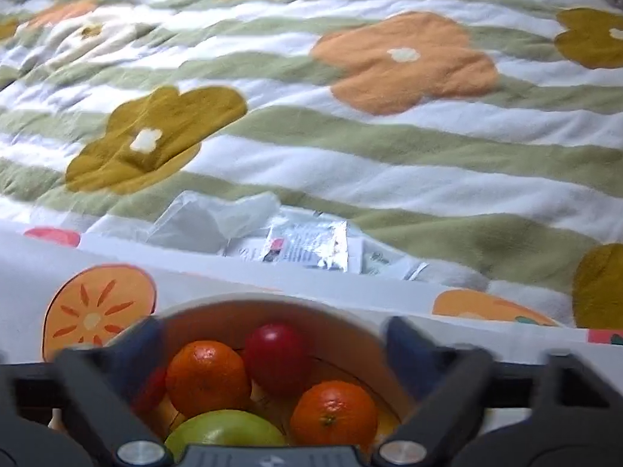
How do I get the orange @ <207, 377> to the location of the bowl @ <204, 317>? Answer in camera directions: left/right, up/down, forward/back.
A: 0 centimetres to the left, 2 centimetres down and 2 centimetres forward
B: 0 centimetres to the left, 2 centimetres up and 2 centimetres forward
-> B
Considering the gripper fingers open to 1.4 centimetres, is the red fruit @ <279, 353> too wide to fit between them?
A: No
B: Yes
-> B
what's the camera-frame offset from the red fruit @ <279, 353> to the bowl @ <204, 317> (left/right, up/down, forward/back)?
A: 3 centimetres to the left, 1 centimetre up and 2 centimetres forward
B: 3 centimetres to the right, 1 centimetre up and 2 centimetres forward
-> A
